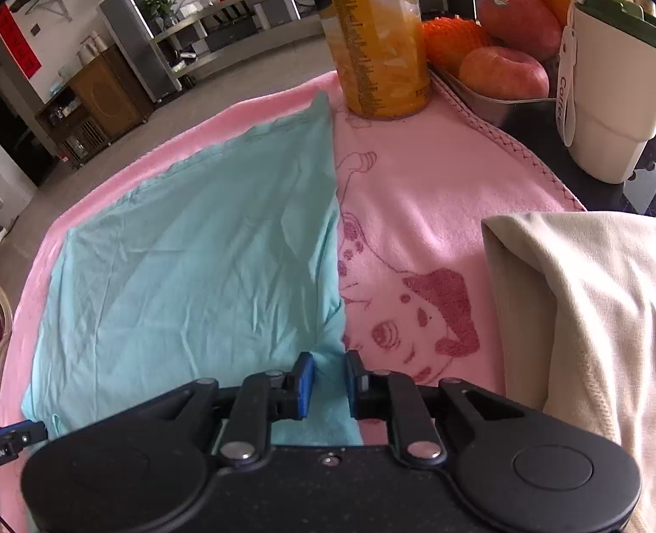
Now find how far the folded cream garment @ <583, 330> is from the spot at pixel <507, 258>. 5.8 centimetres
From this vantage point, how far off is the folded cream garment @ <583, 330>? 9.5 centimetres
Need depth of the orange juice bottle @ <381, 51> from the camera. 22.1 centimetres
